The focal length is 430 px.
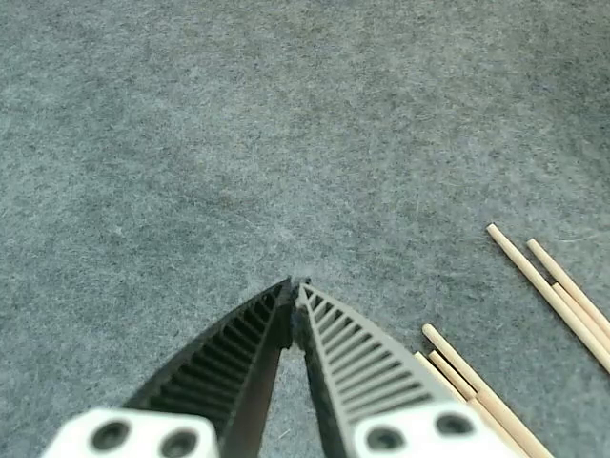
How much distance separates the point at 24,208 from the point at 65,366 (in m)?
0.090

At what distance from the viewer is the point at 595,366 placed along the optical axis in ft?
0.654

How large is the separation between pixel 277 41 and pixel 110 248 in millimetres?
162

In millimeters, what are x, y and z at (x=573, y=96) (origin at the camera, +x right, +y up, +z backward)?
(160, 78, -257)

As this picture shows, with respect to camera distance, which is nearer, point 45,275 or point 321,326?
point 321,326

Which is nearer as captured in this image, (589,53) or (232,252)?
(232,252)

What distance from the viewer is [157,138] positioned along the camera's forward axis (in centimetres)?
24.9

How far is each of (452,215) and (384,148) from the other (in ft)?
0.173

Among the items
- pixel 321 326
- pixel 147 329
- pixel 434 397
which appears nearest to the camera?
pixel 434 397

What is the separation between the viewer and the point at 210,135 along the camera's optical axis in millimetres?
249

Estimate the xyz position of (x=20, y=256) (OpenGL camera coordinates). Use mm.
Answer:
(-146, -14, -223)

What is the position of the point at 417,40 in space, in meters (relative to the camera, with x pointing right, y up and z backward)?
(0.072, 0.119, -0.274)

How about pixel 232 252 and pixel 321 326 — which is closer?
pixel 321 326

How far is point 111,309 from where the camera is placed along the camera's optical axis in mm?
212

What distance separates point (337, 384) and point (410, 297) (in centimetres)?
13.3

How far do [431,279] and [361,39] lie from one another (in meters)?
0.159

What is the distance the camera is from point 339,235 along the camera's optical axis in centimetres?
22.4

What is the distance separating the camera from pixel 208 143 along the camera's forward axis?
0.247 meters

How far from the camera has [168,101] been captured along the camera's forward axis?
0.258 m

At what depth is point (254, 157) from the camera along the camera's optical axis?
243 mm

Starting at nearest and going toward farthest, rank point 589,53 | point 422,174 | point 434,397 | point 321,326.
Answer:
point 434,397
point 321,326
point 422,174
point 589,53

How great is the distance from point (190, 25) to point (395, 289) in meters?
0.213

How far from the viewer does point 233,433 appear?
3.10 inches
